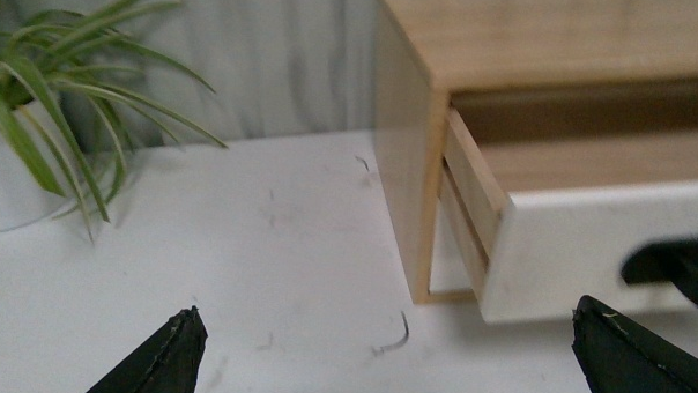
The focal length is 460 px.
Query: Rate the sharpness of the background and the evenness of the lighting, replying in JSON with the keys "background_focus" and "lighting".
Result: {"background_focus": "soft", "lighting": "fairly even"}
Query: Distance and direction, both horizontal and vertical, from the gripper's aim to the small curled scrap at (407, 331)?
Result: Depth aside, aligning with the small curled scrap at (407, 331) needs a move of 5.1 centimeters to the right and 20.6 centimeters down.
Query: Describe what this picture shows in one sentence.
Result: A gripper's two dark fingers reach over a white surface with a light wooden unit whose white-fronted drawer is pulled open, and a leafy green plant stands in the background.
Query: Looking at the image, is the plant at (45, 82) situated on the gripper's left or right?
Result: To grasp the plant at (45, 82), the jaws have to slide left.
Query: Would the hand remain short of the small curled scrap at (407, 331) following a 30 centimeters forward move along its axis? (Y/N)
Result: N.
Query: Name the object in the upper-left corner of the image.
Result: a green, long-leaved plant in a white pot
